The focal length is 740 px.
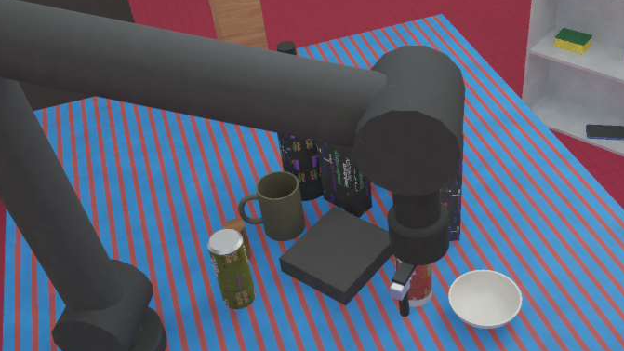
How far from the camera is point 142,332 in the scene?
110.9cm

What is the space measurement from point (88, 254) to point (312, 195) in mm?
473

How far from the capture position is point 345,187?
1270mm

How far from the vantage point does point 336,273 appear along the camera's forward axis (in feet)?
3.800

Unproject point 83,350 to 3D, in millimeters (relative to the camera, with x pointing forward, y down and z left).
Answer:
(1045, 245, 320)

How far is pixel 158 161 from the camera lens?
1.480 m

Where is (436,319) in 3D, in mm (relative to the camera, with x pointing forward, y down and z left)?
(1108, 219, -190)

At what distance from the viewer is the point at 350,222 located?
1.243 metres

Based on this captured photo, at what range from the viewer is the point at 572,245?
119.1 centimetres

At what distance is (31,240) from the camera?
0.931 m

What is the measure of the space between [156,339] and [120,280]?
4.45 inches

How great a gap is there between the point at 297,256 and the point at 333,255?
0.059 meters

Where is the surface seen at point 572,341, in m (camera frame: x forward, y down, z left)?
(1.050, 0.241, -0.380)

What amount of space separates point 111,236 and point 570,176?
0.834 m

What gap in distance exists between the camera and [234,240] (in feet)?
3.592

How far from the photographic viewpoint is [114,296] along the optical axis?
1026 mm
